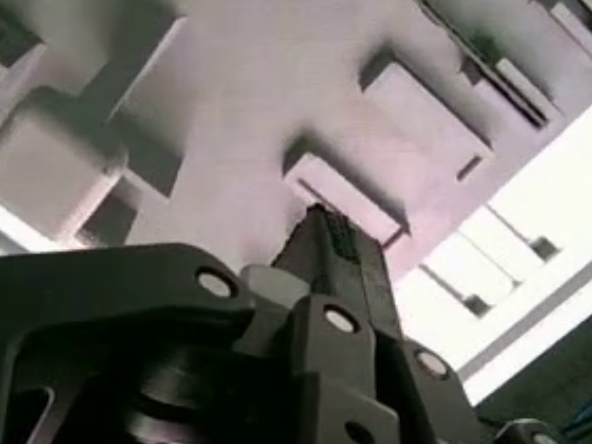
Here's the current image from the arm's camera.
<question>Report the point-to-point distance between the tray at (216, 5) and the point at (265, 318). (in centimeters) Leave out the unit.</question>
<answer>22.3</answer>
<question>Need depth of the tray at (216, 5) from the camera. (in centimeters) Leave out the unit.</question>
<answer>32.4</answer>
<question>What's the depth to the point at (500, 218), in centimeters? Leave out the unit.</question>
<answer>37.0</answer>
